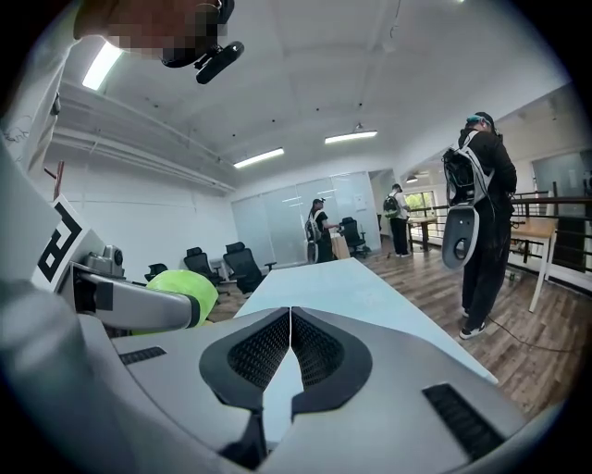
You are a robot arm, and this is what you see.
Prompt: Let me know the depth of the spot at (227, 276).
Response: Maybe 337.3 cm.

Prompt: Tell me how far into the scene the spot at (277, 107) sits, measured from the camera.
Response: Looks like 232.4 cm.

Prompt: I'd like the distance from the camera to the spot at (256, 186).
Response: The spot at (256, 186) sits about 403.7 cm away.

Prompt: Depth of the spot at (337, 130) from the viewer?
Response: Its depth is about 322.1 cm.

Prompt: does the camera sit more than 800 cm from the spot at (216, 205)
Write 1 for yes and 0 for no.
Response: 0

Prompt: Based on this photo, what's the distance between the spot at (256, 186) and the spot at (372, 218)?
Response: It's about 356.0 cm.

